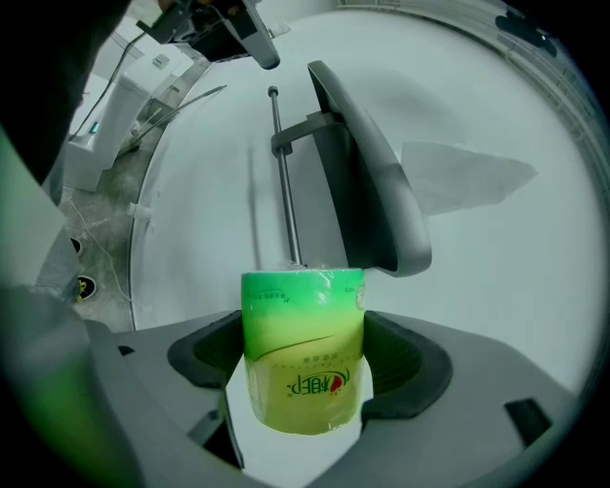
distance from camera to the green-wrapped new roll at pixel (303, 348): 0.055 metres.
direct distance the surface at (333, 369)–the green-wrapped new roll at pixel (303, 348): 0.020 metres.
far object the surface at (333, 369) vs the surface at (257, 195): The surface at (257, 195).
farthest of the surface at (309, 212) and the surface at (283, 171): The surface at (309, 212).
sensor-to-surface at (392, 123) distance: 0.171 metres.
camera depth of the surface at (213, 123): 0.350 metres.
